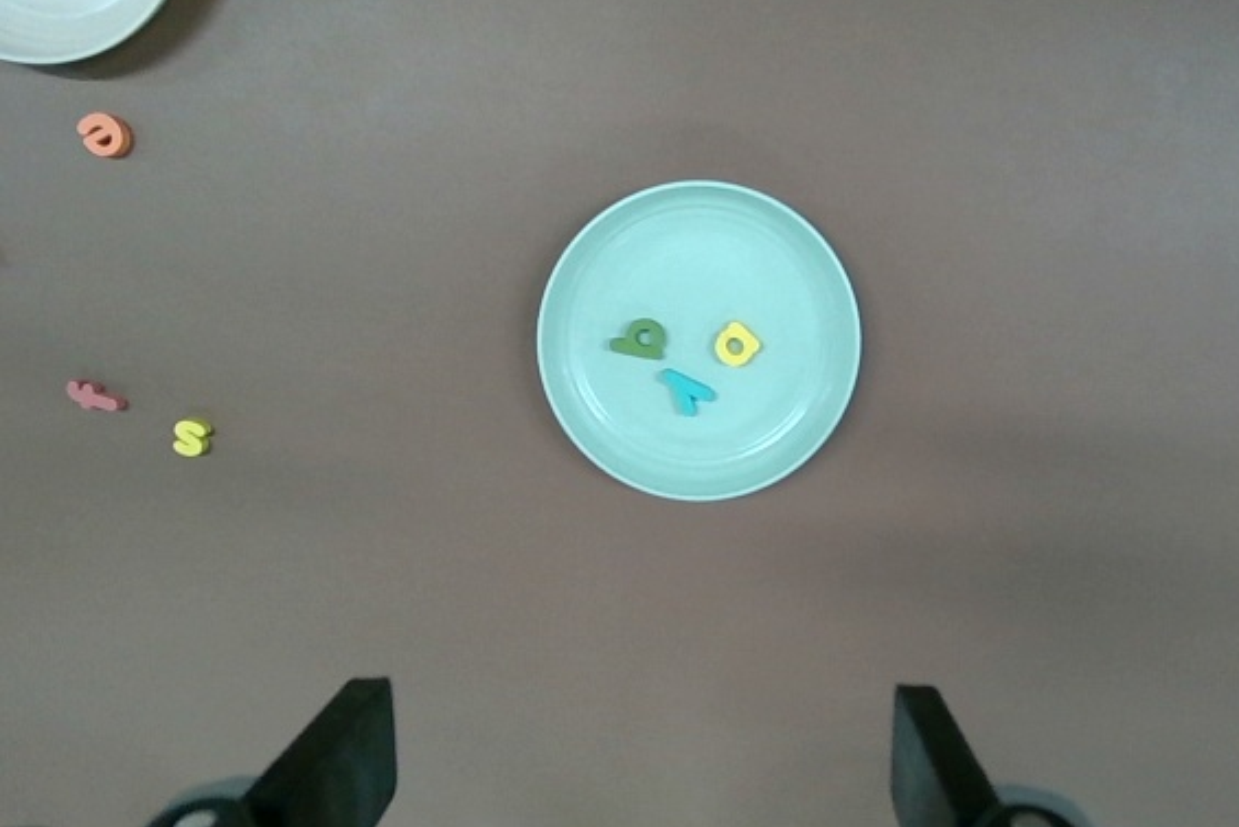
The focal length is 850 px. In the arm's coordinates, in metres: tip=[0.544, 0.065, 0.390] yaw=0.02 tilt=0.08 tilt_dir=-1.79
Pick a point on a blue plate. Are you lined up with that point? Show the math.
Blue plate: pixel (694, 406)
Going straight down, the gripper lands at: (695, 370)
Error right in the image ≈ 0.000 m
Error up in the image ≈ -0.023 m
Image right, in the arm's axes = (cos(yaw), sin(yaw)) = (cos(0.02), sin(0.02)) = (1.000, 0.020)
Image up, in the arm's axes = (-sin(yaw), cos(yaw)) = (-0.020, 1.000)
Move = error right × image right + error up × image up = 0.000 × (1.000, 0.020) + (-0.023) × (-0.020, 1.000) = (0.000, -0.023) m
Goal = tip + move = (0.544, 0.065) + (0.000, -0.023) = (0.544, 0.042) m
Length of the move = √(0.000² + (-0.023)²) = 0.023 m
Lined up (within 0.02 m)? 0.023 ≥ 0.02, so no
